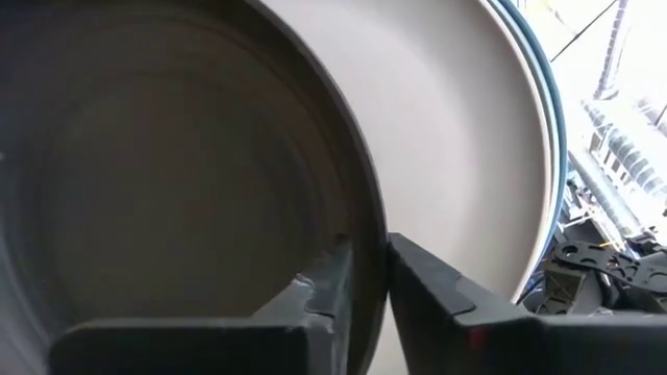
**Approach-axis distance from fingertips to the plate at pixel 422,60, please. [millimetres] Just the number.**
82

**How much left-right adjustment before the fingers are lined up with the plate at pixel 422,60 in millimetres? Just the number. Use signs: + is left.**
-32

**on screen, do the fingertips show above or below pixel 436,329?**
above

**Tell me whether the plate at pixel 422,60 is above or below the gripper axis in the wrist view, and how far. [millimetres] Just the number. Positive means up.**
59

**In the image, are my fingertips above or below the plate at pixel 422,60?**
below

